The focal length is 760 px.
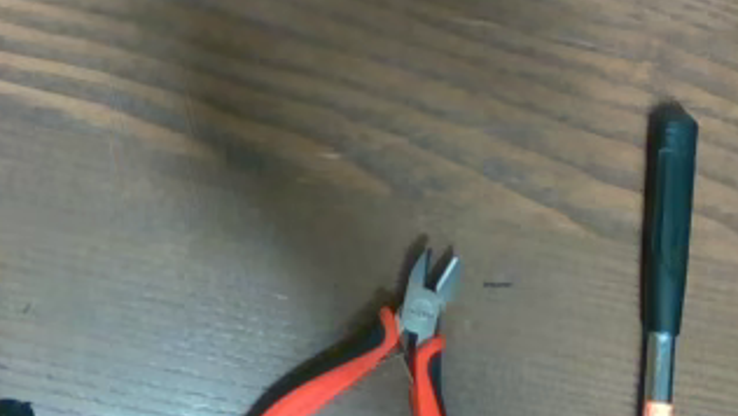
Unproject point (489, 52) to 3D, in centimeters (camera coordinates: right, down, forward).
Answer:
(4.5, -5.8, 28.0)

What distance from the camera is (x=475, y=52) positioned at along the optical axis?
0.918 ft

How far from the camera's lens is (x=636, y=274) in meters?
0.280

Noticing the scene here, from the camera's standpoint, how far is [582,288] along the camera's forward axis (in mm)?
277

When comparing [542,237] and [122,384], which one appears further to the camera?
[542,237]

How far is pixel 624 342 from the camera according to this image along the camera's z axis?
10.90 inches

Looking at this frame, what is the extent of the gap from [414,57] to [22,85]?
135 millimetres

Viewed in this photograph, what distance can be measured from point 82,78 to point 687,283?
9.08 inches

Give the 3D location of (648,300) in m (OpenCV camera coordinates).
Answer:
(0.103, 0.034, 0.274)

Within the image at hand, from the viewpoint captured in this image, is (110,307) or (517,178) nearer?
(110,307)

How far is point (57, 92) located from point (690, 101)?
0.232 meters

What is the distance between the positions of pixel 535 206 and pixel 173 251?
0.423 ft

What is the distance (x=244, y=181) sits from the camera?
0.265 metres

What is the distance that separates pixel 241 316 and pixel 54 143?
0.279 ft

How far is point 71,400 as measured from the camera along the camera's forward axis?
25.2 cm

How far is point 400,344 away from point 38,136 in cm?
14.0

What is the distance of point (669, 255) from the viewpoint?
271mm

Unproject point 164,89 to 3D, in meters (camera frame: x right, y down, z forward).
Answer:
(-0.070, -0.041, 0.265)

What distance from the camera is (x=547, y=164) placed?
10.99 inches

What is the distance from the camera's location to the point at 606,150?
283 millimetres
